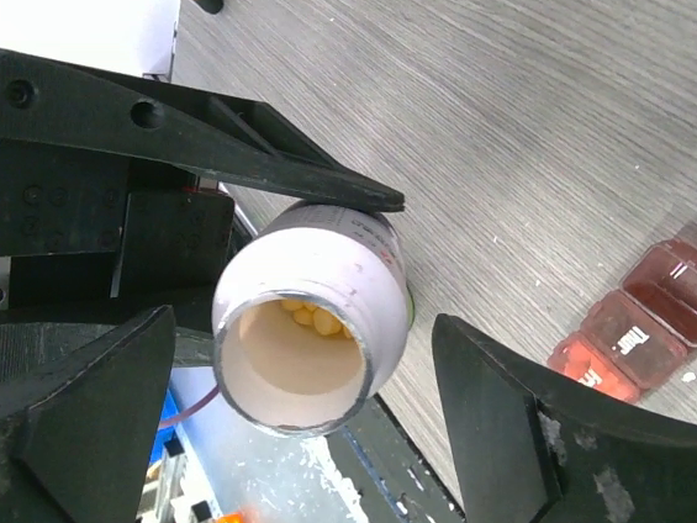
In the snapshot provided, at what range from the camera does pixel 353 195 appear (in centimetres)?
16.1

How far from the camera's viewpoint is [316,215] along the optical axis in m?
0.150

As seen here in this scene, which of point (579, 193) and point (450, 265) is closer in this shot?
point (579, 193)

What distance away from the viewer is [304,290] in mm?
116

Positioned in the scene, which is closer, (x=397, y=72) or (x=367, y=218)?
(x=367, y=218)

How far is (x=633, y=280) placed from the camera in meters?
0.236

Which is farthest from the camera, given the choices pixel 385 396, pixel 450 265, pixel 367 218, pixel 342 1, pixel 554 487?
pixel 385 396

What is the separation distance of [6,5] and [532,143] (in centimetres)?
59.3

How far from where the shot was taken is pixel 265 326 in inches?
5.18

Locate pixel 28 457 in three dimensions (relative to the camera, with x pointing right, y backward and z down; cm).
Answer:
(-4.4, -7.0, 2.7)

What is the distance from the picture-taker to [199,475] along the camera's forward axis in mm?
823

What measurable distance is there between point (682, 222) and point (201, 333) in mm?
205

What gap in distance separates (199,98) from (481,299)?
21.3 centimetres

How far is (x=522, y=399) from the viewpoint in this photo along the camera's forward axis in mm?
89

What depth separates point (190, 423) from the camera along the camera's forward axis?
0.822m

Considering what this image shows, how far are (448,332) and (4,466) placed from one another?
9.7 centimetres

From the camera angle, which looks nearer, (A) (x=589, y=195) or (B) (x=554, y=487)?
(B) (x=554, y=487)

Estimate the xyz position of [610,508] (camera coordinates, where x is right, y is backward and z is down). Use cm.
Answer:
(3.0, -6.4, 2.9)

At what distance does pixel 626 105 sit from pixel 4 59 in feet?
0.790

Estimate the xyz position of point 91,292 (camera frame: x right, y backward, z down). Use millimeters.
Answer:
(-94, -188, 11)

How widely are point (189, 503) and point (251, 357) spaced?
2.865 ft

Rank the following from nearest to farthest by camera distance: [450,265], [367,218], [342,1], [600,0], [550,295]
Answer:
[367,218], [600,0], [550,295], [450,265], [342,1]

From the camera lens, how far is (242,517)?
2.325 feet
